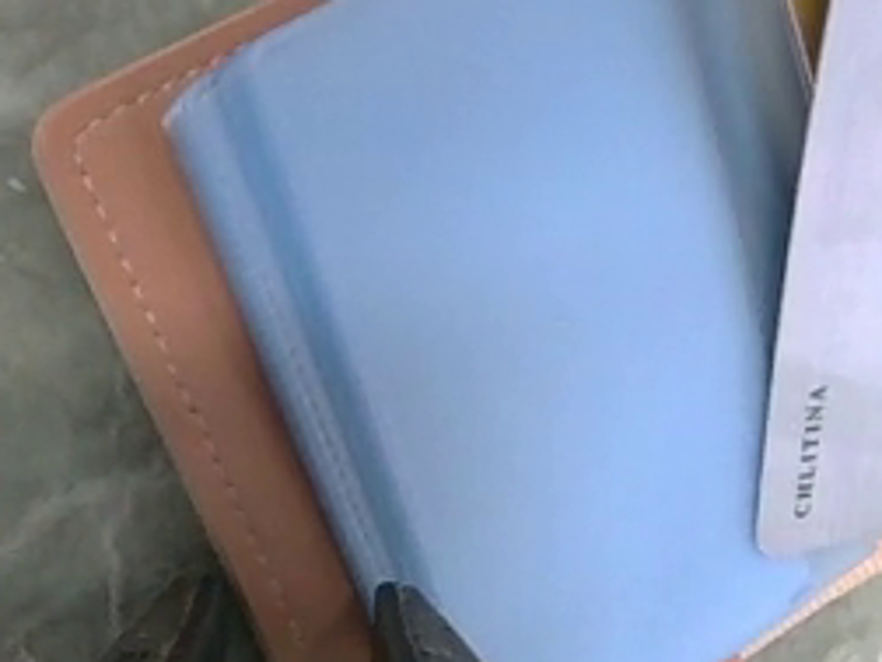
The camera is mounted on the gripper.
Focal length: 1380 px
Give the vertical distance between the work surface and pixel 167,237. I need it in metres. 0.000
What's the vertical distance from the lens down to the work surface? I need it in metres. 0.139
